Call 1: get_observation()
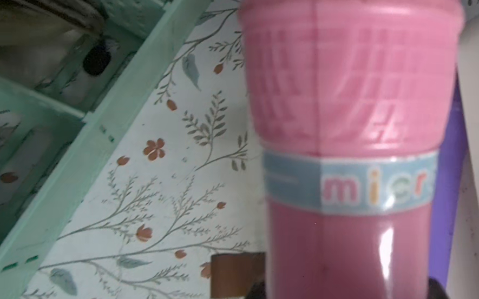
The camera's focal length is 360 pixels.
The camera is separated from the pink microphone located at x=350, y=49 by 0.054 metres.
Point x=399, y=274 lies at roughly 0.063 metres from the camera.
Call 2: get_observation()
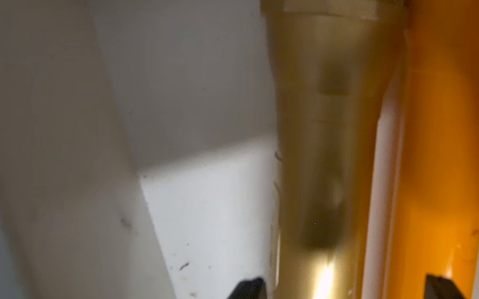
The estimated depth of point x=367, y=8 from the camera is 0.094 metres.
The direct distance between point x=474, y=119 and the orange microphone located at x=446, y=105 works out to 0.011 metres.
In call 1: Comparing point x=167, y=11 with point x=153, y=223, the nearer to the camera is point x=167, y=11.
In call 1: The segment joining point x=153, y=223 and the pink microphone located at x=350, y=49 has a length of 0.290 metres.
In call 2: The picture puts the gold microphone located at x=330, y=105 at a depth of 0.106 metres.
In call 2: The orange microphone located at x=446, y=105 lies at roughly 0.106 metres from the camera.
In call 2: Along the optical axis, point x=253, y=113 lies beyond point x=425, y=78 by 0.047 metres.
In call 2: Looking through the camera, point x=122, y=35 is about 0.153 metres away.
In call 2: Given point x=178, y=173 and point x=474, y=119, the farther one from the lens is point x=178, y=173.
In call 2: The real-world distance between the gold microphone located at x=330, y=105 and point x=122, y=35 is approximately 0.090 metres.
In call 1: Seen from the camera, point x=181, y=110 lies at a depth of 0.337 metres.
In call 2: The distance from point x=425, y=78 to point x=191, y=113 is 0.093 metres.
